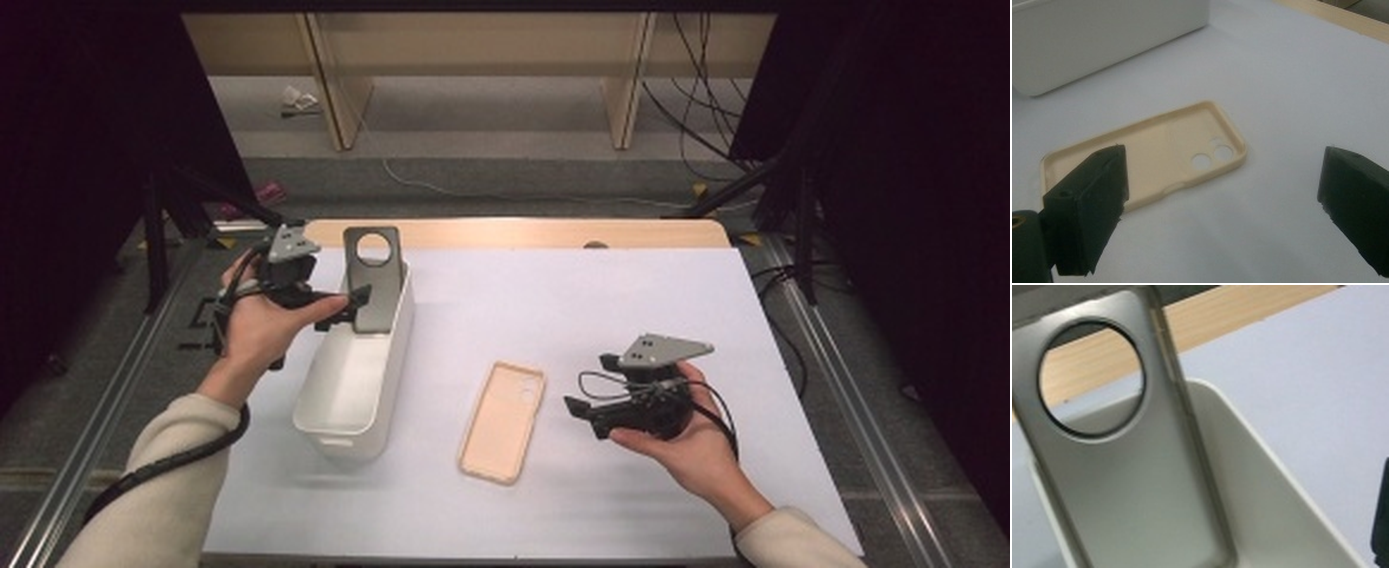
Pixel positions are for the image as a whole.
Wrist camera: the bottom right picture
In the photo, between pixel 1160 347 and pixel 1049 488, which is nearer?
pixel 1049 488

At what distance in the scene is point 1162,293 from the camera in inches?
63.30

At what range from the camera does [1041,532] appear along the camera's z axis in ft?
0.84

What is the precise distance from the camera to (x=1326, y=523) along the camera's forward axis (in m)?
0.16

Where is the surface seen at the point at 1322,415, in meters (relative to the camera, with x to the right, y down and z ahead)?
(0.091, -0.007, 0.332)

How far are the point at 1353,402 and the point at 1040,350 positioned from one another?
254 mm

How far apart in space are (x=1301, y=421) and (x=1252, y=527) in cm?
13.3

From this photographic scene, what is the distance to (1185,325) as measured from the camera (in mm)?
436

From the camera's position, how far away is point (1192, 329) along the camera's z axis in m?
0.43

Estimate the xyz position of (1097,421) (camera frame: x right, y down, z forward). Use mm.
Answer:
(-50, -2, 194)

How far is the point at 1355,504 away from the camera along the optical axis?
0.28 m

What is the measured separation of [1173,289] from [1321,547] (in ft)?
5.17

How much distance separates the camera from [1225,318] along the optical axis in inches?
17.55

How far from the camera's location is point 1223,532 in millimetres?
237

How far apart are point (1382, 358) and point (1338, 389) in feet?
0.19

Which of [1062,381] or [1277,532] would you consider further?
[1062,381]

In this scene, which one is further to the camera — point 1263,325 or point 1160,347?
point 1263,325
